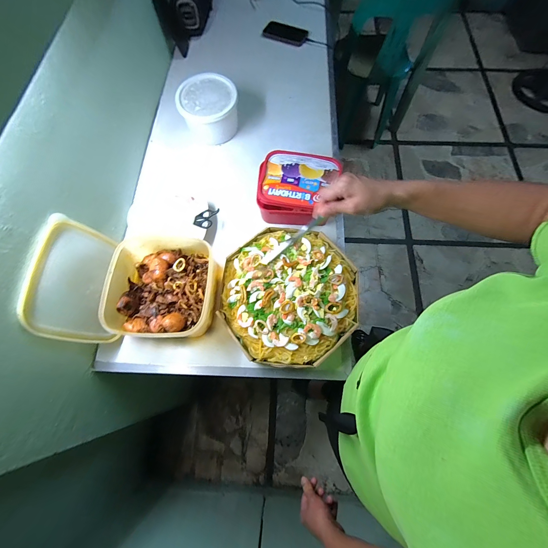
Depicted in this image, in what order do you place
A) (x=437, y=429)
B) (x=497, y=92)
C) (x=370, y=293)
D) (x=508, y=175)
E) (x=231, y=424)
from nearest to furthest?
(x=437, y=429) → (x=231, y=424) → (x=370, y=293) → (x=508, y=175) → (x=497, y=92)

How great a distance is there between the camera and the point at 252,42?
0.94 meters

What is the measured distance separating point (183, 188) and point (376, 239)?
41.73 inches

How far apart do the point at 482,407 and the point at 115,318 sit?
23.78 inches

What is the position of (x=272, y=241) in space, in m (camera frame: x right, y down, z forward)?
(-0.004, -0.077, 0.613)

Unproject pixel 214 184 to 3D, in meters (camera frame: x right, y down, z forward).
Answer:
(-0.189, -0.283, 0.812)

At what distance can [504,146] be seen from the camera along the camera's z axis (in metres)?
1.58

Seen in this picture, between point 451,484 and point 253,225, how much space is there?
0.79 meters

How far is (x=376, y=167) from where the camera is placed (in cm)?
156.1

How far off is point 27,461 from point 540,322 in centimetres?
68.8

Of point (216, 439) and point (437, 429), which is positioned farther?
point (216, 439)

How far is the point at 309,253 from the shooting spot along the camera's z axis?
60.0 centimetres

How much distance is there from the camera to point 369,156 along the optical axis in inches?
64.57

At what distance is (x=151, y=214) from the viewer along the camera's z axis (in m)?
0.79

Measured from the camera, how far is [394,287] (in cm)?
133.9

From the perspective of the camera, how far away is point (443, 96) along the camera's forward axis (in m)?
1.75

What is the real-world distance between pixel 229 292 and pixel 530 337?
0.47 m

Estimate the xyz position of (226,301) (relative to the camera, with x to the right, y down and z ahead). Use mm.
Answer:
(-105, 61, 567)

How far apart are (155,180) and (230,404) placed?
3.084 feet

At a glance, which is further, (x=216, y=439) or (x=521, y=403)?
(x=216, y=439)

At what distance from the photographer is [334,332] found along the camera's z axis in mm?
545

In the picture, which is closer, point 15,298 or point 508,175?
point 15,298

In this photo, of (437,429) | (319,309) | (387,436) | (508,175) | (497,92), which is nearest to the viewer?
(437,429)
